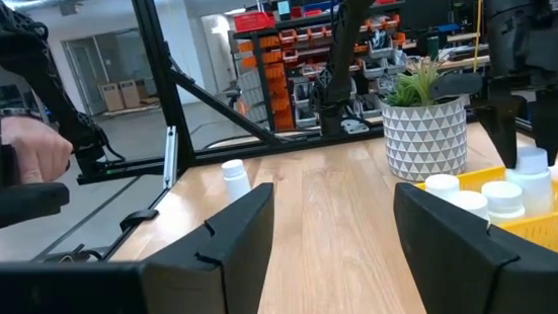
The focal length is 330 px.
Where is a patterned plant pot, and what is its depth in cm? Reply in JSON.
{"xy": [424, 129], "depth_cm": 49.7}
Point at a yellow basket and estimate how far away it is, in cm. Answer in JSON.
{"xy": [555, 230], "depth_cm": 31.1}
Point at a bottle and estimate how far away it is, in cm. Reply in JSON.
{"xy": [530, 174], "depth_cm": 33.4}
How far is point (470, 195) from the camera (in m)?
0.330
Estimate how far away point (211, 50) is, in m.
4.998
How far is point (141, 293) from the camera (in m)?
0.035
